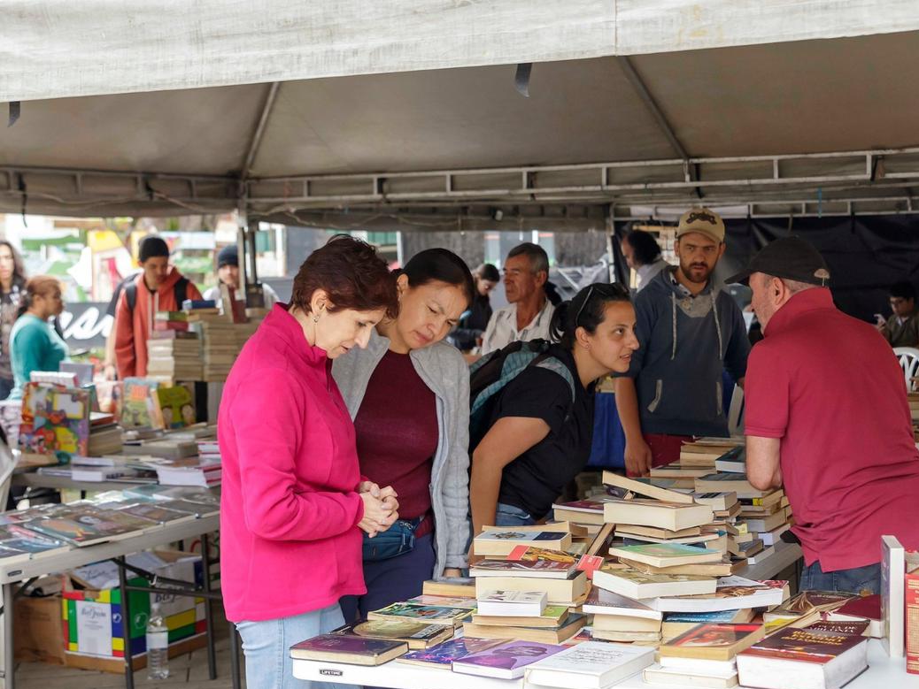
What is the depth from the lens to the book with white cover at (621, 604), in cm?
212.3
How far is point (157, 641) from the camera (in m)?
4.516
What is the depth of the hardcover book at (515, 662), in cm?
196.4
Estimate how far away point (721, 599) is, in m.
2.189
